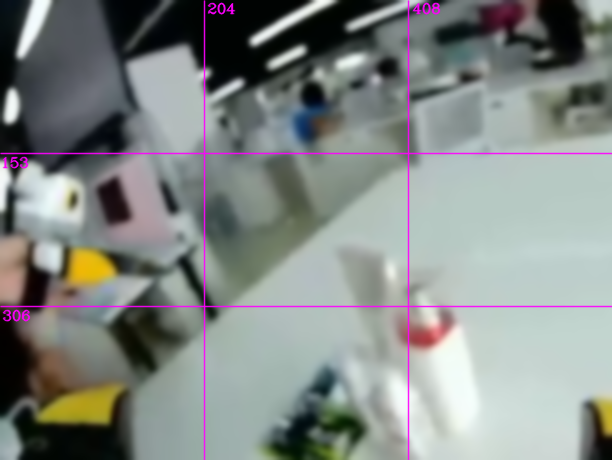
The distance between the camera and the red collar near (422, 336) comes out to 27.1 cm.
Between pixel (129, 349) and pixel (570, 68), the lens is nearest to pixel (129, 349).
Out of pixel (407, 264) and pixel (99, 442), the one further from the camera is pixel (407, 264).
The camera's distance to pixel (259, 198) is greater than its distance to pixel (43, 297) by 352.2 cm.
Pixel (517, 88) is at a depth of 199.6 cm.
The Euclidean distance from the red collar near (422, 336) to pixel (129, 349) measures 183.1 cm.
